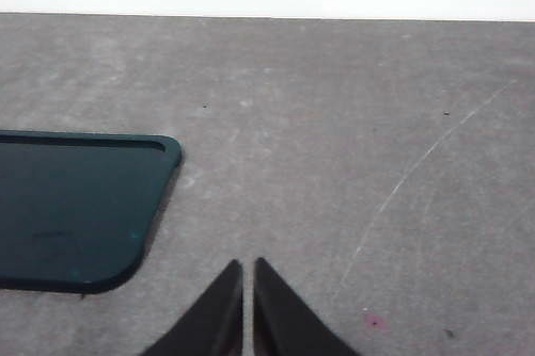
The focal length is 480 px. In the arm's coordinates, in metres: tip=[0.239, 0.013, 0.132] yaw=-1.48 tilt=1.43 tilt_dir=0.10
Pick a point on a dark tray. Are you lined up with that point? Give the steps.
Dark tray: pixel (25, 209)
Spot straight below the gripper: below the picture
Gap right in the picture: about -0.156 m
Gap up in the picture: about 0.175 m
Picture right, in the arm's axes = (cos(yaw), sin(yaw)) = (cos(-1.48), sin(-1.48)) = (0.091, -0.996)
Picture up, in the arm's axes = (-sin(yaw), cos(yaw)) = (0.996, 0.091)
Move = gap right * picture right + gap up * picture up = -0.156 * (0.091, -0.996) + 0.175 * (0.996, 0.091) = (0.160, 0.171) m
Target = tip + move = (0.239, 0.013) + (0.160, 0.171) = (0.399, 0.184) m
Length of the move = sqrt(0.160^2 + 0.171^2) = 0.234 m
Lined up (within 0.02 m)? 0.234 >= 0.02, so no
